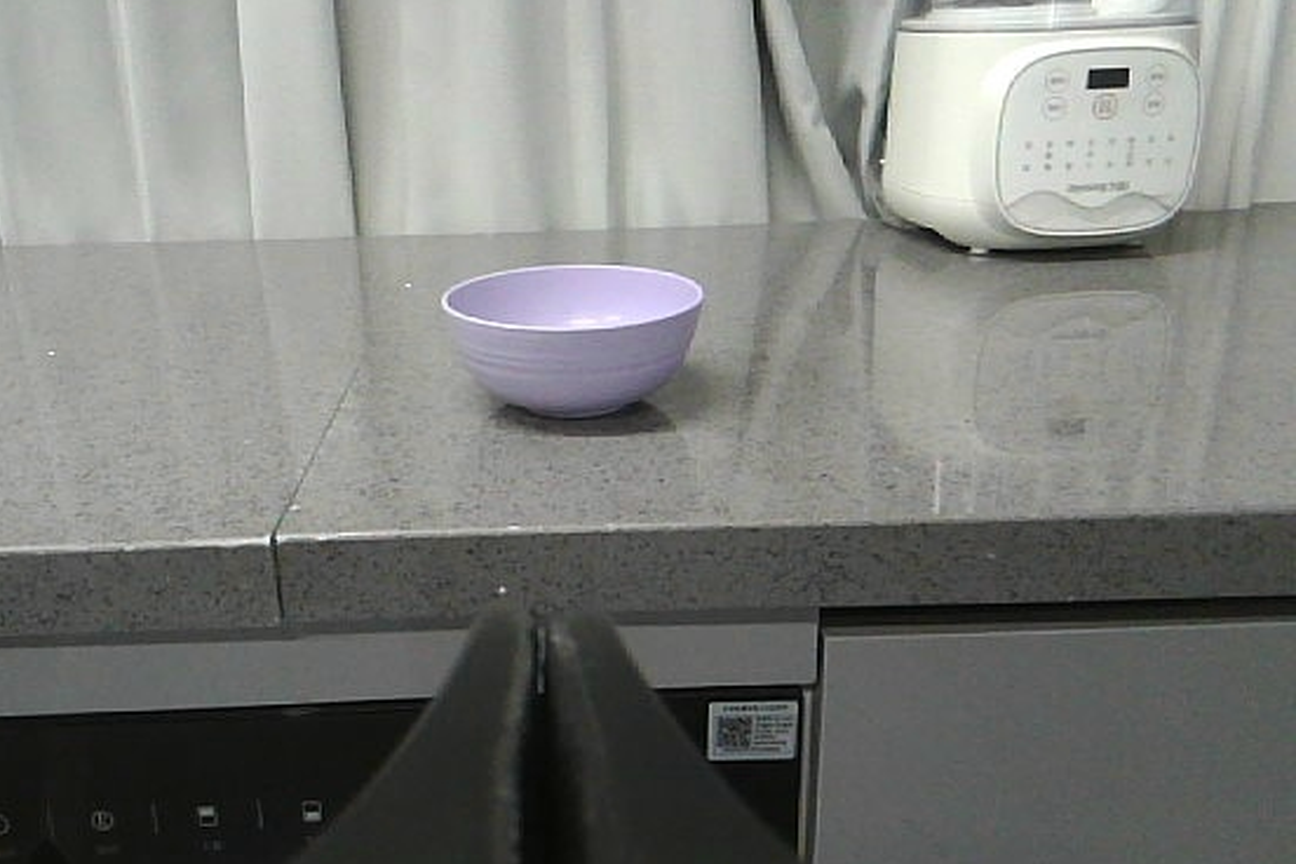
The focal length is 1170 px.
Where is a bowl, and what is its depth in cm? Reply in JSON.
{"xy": [569, 341], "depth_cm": 53.9}
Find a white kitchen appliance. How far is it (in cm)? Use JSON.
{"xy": [1043, 90], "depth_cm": 83.4}
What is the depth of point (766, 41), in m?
1.052
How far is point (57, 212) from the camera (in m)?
1.082
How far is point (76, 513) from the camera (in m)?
0.505
